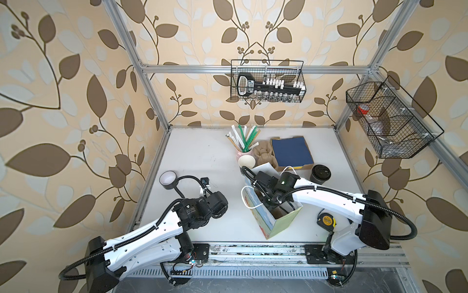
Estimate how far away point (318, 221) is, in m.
0.825
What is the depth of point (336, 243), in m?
0.613
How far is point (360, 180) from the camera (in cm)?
102.5
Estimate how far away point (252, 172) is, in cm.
71.8
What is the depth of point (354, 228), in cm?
51.7
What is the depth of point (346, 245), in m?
0.572
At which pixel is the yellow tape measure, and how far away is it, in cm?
(326, 220), 81.1 cm
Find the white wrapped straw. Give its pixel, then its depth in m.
(239, 139), 0.985 m
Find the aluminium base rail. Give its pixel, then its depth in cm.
(270, 266), 72.7 cm
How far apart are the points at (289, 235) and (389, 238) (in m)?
0.436
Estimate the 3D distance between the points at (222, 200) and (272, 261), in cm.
39.5
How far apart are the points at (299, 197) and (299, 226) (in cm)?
39.2
